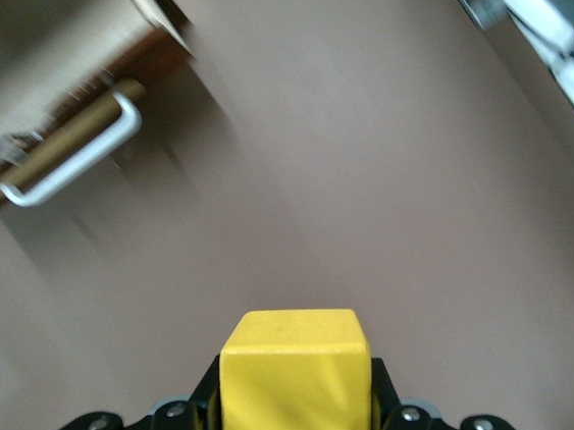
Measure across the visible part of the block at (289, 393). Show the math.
Actual size ≈ 4.9 cm
Edge pixels: (221, 393), (370, 393)
Apparent size = 370 - 221 = 149 px
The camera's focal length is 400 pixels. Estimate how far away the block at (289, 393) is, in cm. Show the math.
Depth = focal length * actual size / apparent size = 400 * 4.9 / 149 = 13.2 cm
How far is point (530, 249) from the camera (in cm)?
53.4
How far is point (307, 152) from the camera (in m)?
0.546
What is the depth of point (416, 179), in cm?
53.9
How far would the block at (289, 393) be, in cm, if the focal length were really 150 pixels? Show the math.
Depth = focal length * actual size / apparent size = 150 * 4.9 / 149 = 4.9 cm
